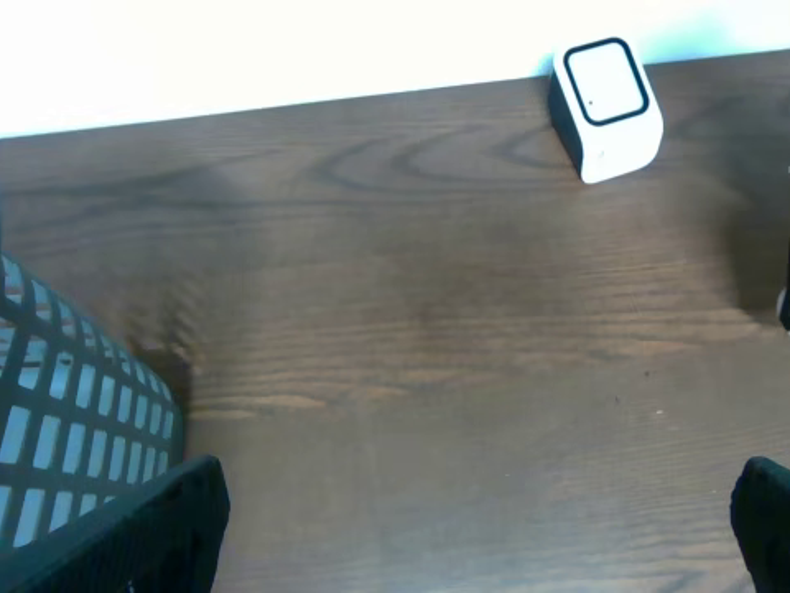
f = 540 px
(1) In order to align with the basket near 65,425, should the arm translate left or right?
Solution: Left.
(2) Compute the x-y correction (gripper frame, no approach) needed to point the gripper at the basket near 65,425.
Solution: 22.4 cm left, 11.8 cm down.
